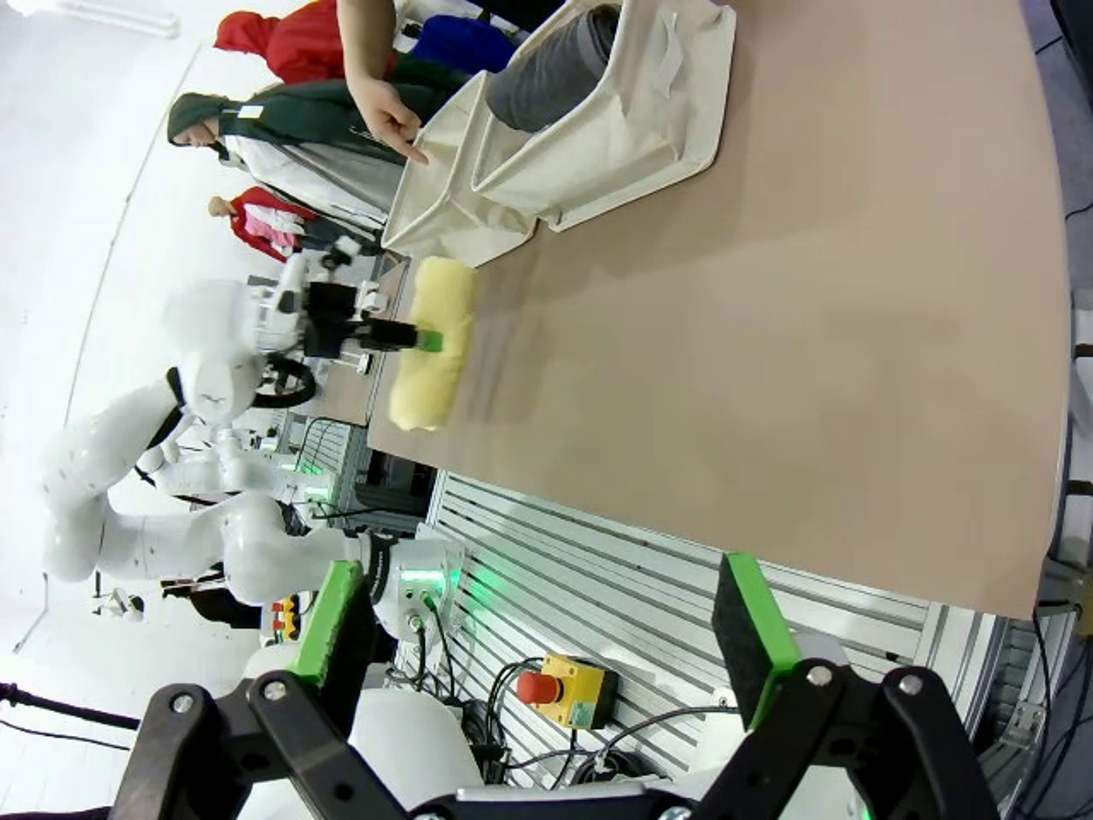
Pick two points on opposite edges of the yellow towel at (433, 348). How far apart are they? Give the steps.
True span ≈ 21.9 cm
Edge pixels: (415, 428), (453, 260)
Span in pixels = √((453 − 415)² + (428 − 260)²) = 172 px
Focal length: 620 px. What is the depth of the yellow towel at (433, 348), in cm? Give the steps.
Depth = focal length × true span ÷ span in pixels = 620 × 21.9 ÷ 172 = 78.9 cm
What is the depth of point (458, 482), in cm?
113.7
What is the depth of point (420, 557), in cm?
105.4
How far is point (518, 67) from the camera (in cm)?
60.1
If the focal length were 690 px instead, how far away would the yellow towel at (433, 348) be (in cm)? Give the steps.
Depth = focal length × true span ÷ span in pixels = 690 × 21.9 ÷ 172 = 87.9 cm
